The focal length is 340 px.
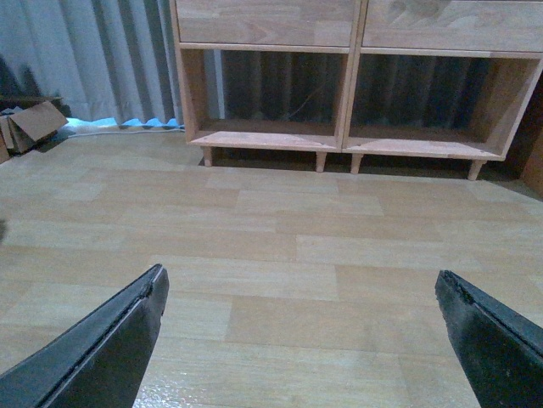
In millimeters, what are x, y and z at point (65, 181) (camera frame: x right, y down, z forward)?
(-754, -100, 1235)

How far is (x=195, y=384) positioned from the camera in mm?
606

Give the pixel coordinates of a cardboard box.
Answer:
(30, 123)

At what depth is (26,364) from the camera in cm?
6.2

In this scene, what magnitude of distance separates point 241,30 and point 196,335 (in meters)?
0.887

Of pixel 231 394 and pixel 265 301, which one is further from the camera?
pixel 265 301

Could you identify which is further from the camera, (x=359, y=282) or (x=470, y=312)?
(x=359, y=282)

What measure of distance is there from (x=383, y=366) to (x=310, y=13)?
95.7 centimetres

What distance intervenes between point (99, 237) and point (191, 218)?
0.855 ft

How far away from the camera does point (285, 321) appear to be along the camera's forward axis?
72.6cm

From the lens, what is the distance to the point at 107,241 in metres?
0.936

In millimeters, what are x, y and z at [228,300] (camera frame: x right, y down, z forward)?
(-96, 207, 768)

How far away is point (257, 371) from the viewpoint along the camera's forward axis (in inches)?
24.76

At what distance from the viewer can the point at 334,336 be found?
69.7 cm

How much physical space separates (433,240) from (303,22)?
75.1cm

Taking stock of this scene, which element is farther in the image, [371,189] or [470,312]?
[371,189]

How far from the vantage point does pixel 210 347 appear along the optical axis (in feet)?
2.198

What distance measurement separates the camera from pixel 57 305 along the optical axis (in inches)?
29.21
